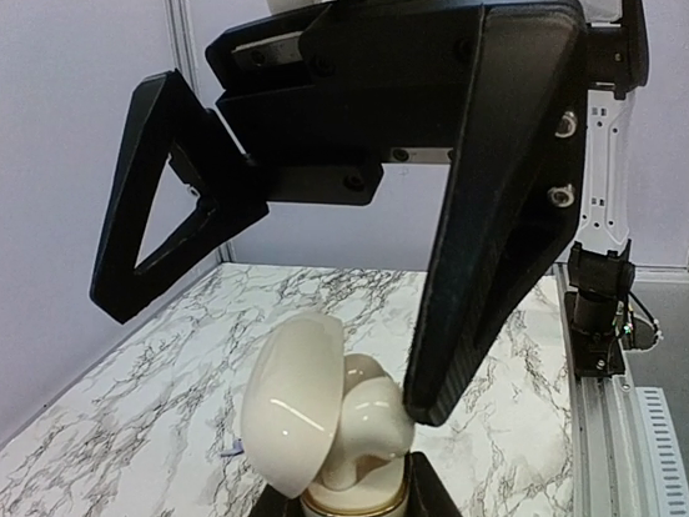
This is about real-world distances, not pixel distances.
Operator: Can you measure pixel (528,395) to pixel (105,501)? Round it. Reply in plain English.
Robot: The direct distance between pixel (528,395) and pixel (105,501) works out to 50 centimetres.
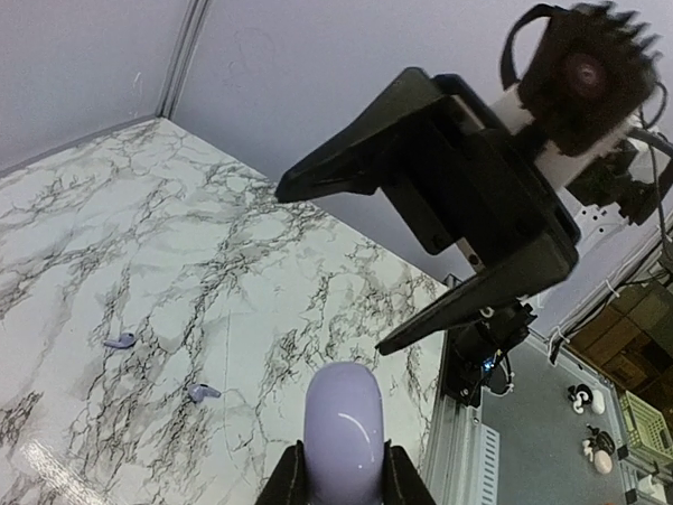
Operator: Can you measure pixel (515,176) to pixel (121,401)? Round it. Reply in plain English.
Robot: The direct distance between pixel (515,176) and pixel (121,401) works out to 36 centimetres.
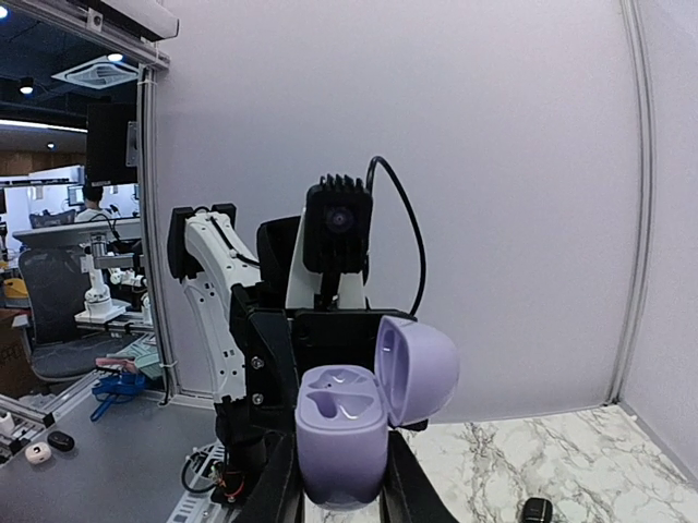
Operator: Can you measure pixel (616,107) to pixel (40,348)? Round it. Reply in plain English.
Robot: The direct distance between pixel (616,107) and pixel (40,348) works out to 253 centimetres.
